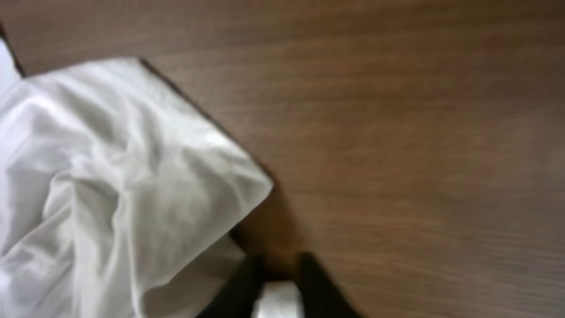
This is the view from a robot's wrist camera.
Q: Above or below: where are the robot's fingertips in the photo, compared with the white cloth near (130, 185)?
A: below
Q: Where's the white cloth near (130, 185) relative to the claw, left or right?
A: left
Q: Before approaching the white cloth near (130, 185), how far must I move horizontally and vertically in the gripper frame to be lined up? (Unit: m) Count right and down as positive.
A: [-0.125, 0.047]
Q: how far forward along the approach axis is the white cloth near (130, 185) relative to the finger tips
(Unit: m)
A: 0.133
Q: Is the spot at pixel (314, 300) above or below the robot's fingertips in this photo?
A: below
